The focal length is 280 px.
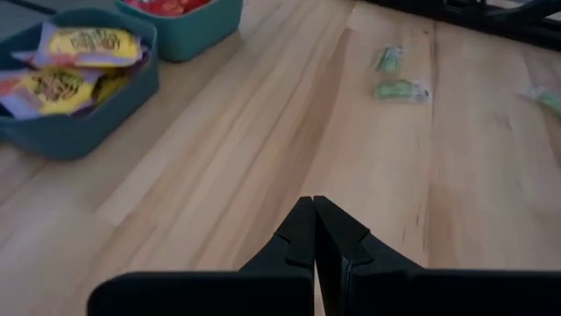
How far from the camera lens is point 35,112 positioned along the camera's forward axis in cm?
21.7

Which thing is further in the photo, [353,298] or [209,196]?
[209,196]

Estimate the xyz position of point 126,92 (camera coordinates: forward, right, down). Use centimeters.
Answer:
(26.0, -14.4, -6.3)

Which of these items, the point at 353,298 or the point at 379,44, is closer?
the point at 353,298

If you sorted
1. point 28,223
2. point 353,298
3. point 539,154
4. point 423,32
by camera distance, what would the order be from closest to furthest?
point 353,298 < point 28,223 < point 539,154 < point 423,32

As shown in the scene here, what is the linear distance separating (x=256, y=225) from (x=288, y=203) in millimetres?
34

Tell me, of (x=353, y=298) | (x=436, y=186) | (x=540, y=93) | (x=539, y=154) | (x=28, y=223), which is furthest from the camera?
(x=540, y=93)

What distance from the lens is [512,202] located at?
0.265 meters

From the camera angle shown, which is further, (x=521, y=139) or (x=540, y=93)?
(x=540, y=93)

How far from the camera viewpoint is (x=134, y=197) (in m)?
0.230

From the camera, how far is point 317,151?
0.279 m

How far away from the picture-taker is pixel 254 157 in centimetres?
26.6

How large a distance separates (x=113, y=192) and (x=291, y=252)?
8.52 inches

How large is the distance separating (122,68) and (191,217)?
155 mm

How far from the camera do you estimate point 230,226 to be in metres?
0.222

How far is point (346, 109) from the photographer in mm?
323

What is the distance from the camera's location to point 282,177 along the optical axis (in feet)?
0.840

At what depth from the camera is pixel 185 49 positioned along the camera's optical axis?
331 mm

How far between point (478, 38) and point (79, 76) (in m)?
0.564

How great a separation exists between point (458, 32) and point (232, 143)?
44.3 cm

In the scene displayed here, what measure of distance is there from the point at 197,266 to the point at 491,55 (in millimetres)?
508

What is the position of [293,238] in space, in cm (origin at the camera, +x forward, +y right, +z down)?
(7.1, 0.3, 1.9)

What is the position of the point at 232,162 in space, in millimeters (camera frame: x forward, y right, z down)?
(260, -45, 2)
